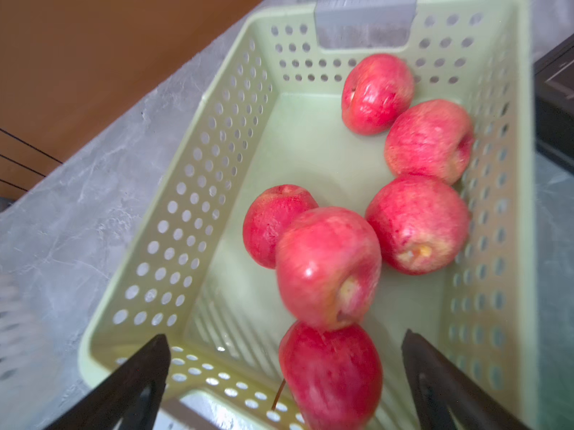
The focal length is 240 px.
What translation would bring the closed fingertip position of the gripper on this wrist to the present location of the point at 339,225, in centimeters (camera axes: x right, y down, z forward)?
(2.8, -4.4, 3.8)

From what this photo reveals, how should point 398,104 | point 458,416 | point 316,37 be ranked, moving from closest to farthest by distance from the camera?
point 458,416 → point 398,104 → point 316,37

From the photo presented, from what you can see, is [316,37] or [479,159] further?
[316,37]

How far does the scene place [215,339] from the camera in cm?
21.1

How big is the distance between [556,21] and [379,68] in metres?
0.209

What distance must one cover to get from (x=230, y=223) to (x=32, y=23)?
36.6 cm

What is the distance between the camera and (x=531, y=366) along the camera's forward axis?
8.9 cm

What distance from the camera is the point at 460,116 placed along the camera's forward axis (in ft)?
0.547

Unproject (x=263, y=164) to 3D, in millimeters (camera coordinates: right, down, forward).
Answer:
(-27, -53, 267)

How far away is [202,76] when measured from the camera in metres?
0.356

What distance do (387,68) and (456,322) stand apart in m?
0.182

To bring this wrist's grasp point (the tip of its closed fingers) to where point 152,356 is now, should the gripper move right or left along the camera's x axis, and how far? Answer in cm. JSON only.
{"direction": "left", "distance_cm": 4.8}

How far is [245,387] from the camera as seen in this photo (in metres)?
0.169

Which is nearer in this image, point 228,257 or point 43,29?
point 228,257

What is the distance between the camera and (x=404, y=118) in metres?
0.180

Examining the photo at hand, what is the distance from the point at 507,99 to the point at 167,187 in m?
0.234

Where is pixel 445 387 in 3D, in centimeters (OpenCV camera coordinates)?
(4.7, 4.8, 7.3)

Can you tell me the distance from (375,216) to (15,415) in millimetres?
375

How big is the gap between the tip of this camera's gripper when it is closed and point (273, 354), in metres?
0.111

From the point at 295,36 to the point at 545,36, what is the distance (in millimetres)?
249

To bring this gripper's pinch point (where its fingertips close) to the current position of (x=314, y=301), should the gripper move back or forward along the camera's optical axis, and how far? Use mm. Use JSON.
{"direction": "forward", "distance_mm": 31}

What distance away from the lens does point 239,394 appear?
15.3cm

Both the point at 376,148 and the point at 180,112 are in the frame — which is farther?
the point at 180,112

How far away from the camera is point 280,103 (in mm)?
291

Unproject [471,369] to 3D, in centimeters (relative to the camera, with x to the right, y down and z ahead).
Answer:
(9.2, 7.2, 12.2)

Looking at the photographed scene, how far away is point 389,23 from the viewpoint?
0.202 meters

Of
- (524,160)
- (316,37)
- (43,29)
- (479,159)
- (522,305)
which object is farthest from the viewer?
(43,29)
